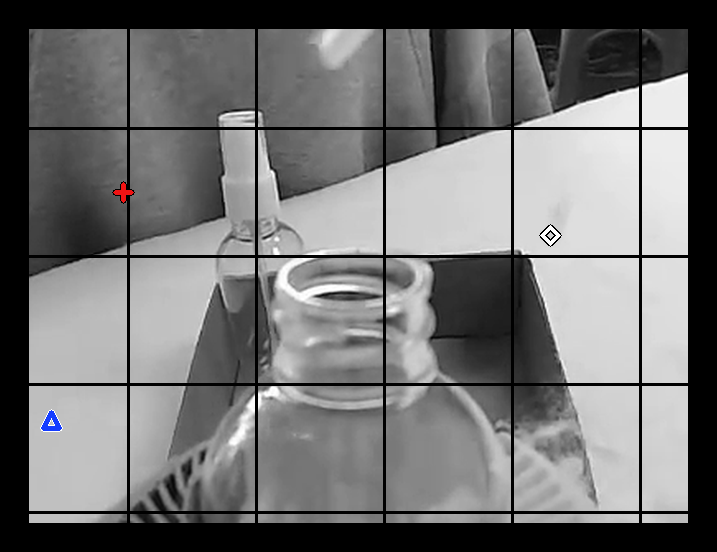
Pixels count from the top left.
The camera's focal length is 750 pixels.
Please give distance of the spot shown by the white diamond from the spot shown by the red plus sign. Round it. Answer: Estimated: 28 centimetres.
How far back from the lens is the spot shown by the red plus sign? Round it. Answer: I'd estimate 51 centimetres.
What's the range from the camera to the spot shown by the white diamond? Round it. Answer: I'd estimate 46 centimetres.
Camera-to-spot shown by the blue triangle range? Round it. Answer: Estimated at 37 centimetres.
